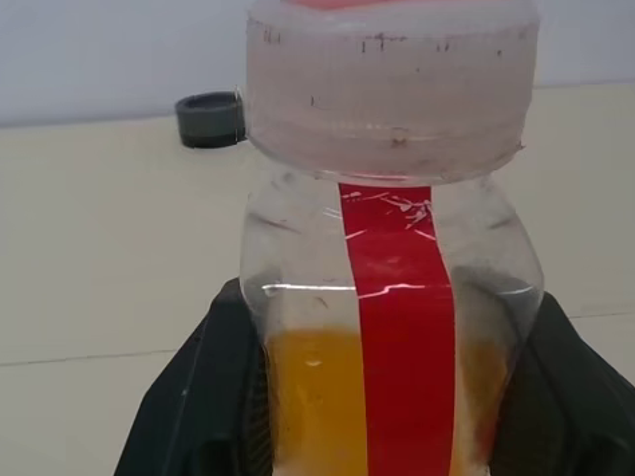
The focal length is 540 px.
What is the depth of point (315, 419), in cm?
6.7
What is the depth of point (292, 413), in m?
0.07
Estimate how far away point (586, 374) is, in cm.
6.5
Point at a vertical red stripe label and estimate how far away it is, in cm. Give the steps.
Position in the image: (395, 258)
Edges: (365, 371), (454, 365)
Apparent size = √((454 − 365)² + (371 − 365)²) = 89 px
Physical size ≈ 1.1 cm
Distance = focal length × physical size ÷ apparent size = 540 × 1.1 ÷ 89 = 6.7 cm
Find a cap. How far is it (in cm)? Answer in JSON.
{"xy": [374, 81], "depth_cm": 5.8}
